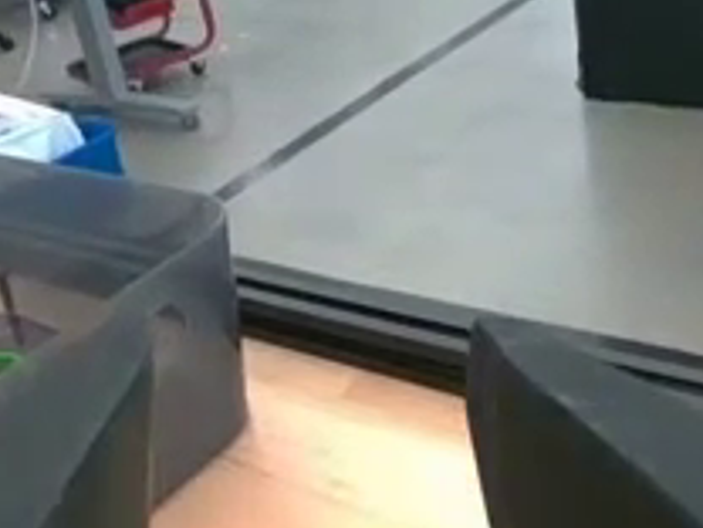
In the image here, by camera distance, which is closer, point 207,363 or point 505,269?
point 207,363

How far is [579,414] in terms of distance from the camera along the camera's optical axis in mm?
86

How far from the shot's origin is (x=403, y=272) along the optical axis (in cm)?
217.8

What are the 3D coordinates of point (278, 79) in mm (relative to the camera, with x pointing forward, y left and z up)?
(3288, 225, 558)

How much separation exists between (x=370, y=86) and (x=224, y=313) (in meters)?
2.778

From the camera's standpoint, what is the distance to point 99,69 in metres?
3.170

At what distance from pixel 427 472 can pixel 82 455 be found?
0.292 m

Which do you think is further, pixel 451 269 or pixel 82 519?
pixel 451 269

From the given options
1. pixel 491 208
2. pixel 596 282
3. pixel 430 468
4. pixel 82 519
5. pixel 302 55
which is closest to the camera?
pixel 82 519

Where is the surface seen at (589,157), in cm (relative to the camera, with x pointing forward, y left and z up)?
(246.3, -50.9, 23.6)

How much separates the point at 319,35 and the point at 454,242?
1550 mm

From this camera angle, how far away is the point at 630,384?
0.092m

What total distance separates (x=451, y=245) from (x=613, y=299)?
1.238ft

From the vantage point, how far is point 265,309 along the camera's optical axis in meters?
0.443

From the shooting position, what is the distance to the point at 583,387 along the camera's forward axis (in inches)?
3.59

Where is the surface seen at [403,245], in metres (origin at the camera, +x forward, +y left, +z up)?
(2.272, -0.099, 0.041)

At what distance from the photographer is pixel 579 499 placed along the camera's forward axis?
0.086 m

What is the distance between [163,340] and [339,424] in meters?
0.079

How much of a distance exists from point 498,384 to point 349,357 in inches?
12.58

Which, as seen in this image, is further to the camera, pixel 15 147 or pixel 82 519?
pixel 15 147

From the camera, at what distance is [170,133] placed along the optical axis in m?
3.057

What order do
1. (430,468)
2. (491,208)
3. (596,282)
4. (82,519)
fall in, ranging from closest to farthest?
(82,519)
(430,468)
(596,282)
(491,208)

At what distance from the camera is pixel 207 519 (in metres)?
0.354
